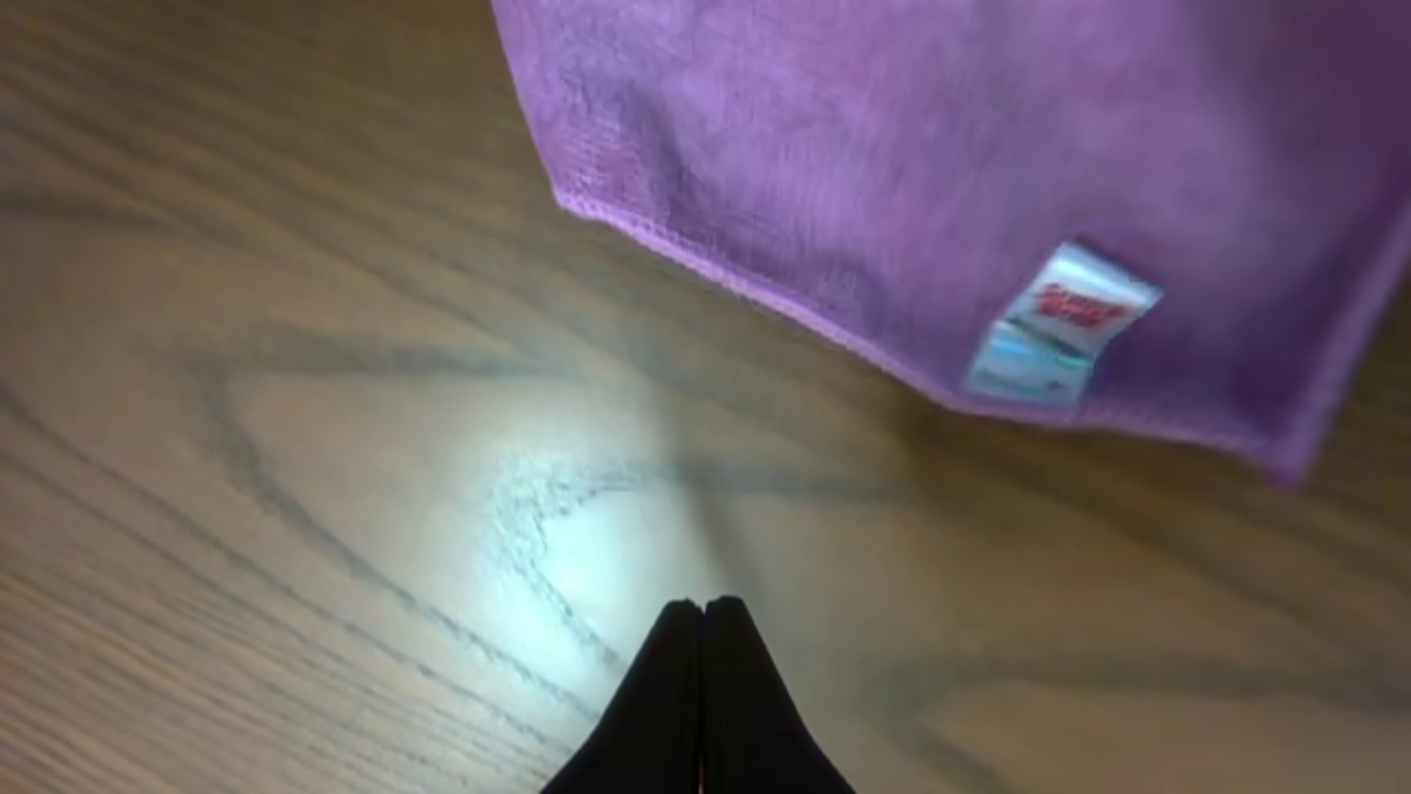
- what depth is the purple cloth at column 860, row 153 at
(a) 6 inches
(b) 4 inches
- a
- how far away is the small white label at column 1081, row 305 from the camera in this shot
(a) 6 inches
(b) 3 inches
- a
